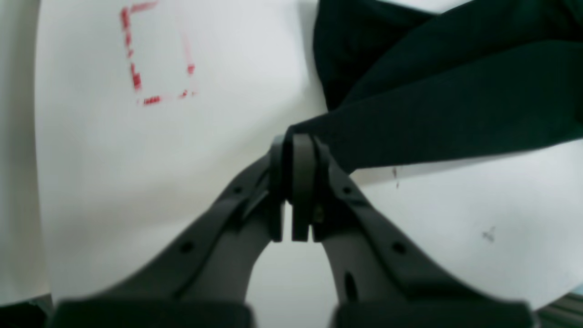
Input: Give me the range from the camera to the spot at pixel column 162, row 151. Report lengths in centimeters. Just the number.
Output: 31.3
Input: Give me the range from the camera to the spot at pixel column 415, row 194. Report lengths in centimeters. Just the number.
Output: 29.1
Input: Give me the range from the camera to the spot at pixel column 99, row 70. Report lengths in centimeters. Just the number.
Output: 34.0
